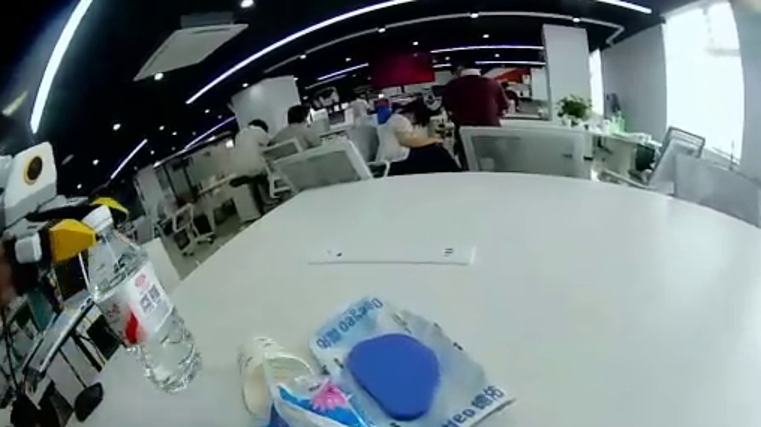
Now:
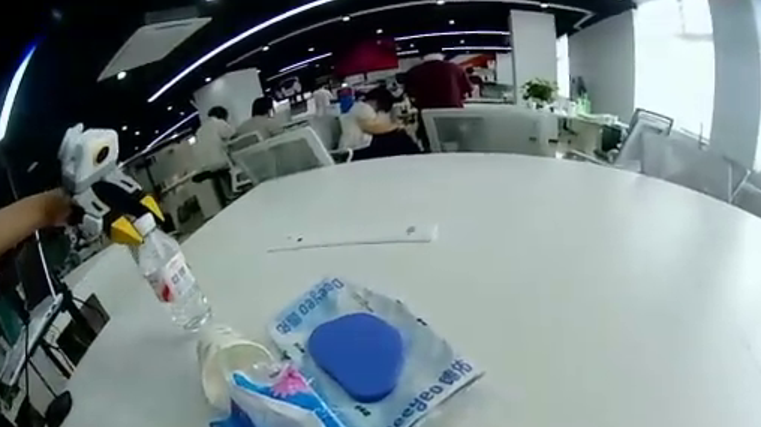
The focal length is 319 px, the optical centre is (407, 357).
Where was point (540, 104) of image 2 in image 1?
[574, 121]
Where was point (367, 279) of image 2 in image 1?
[406, 300]
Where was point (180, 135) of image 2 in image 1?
[217, 138]
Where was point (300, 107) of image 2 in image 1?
[338, 116]
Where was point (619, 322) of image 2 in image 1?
[646, 352]
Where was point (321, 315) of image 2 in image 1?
[360, 333]
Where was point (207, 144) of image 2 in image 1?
[245, 149]
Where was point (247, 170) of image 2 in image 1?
[286, 177]
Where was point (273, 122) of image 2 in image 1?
[311, 130]
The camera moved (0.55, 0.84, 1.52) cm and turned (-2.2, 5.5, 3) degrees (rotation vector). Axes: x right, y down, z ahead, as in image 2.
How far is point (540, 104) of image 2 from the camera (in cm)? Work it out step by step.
Match in image 1: (574, 121)
Lens distortion: too large to triangulate
Depth ≈ 220.9 cm
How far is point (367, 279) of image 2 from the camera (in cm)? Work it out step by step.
Match in image 1: (406, 300)
Lens distortion: small
Without the rotation = (406, 300) rotated by (2.2, -5.5, -3) degrees = (372, 288)
Disparity in y = 288 - 279 = 9 px, too small to triangulate
Depth ≈ 41.1 cm
